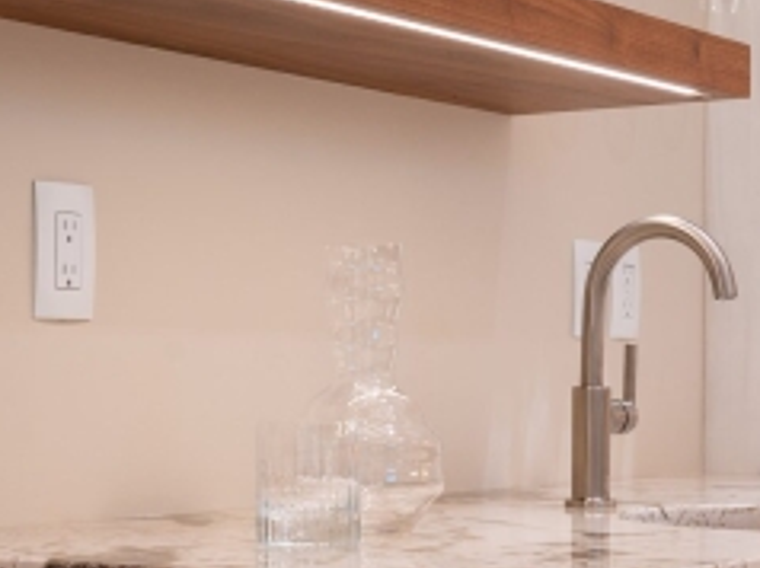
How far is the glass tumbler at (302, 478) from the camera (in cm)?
158.0
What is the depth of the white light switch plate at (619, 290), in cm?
261.7
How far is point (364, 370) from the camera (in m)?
1.85
